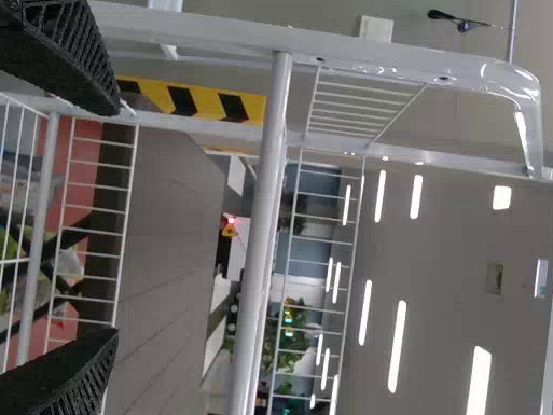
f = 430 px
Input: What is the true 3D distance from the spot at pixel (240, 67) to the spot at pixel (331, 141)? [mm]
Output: They're about 1142 mm apart.
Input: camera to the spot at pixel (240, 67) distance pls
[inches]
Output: Its depth is about 60.9 in.
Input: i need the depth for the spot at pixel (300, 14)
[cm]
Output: That's 155.4 cm.
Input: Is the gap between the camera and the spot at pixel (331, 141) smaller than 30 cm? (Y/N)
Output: N.
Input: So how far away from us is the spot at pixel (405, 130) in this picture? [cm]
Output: Depth: 150.8 cm.
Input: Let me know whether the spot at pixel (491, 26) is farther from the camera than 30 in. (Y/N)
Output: Y.
